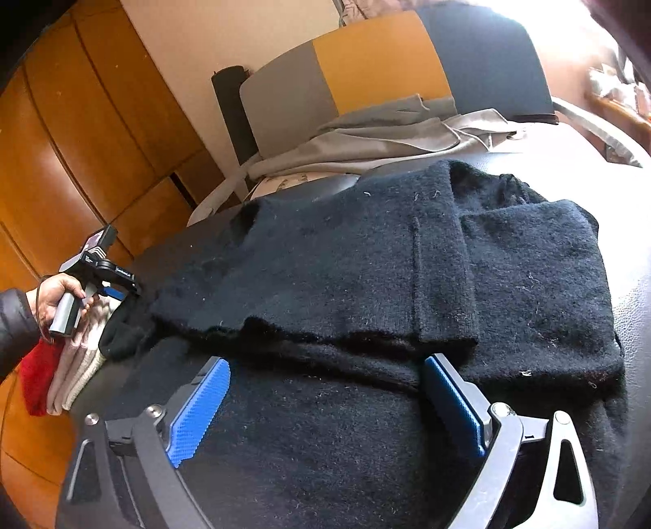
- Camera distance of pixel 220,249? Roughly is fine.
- 30 centimeters, roughly.
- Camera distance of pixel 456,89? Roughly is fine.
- 49 centimeters, roughly.
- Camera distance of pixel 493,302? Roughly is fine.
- 11 centimeters, roughly.
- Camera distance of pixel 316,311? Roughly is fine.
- 14 centimeters, roughly.
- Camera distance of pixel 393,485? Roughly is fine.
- 8 centimeters, roughly.
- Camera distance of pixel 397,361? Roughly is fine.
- 12 centimeters, roughly.
